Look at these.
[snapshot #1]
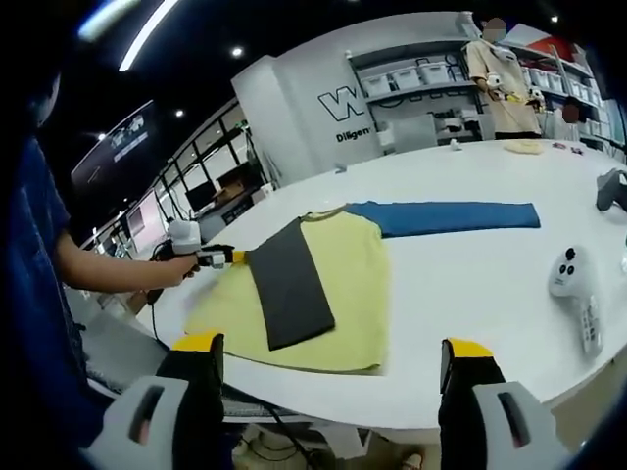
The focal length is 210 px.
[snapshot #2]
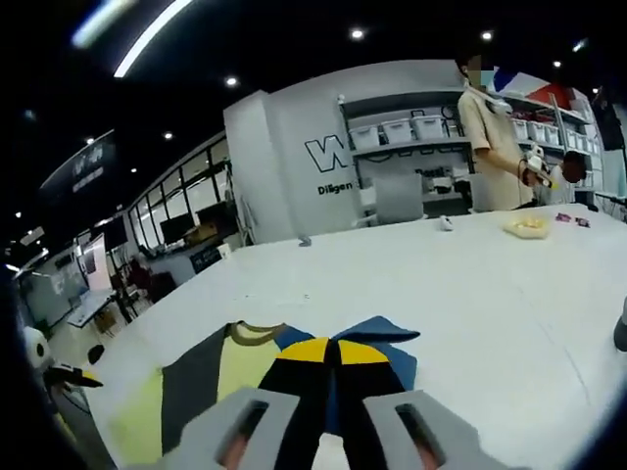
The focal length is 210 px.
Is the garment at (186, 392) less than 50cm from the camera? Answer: Yes.
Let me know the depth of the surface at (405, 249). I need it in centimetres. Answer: About 64.8cm.
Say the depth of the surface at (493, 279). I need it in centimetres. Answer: About 35.0cm.
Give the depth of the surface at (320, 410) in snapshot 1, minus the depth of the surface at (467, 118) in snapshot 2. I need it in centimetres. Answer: -56.7cm.
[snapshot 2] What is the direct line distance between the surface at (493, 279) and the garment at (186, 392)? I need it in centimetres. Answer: About 65.8cm.
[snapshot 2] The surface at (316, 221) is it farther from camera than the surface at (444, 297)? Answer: Yes.
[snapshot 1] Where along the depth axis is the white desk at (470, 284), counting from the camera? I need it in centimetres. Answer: About 19.6cm.
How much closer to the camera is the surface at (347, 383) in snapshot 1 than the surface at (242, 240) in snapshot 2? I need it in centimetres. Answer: 252.8cm.
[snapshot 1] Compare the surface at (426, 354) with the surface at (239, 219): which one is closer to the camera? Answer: The surface at (426, 354).
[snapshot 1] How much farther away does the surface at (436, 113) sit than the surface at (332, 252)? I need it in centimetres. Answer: About 161.1cm.
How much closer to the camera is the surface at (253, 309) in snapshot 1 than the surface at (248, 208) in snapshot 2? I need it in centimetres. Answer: 234.5cm.
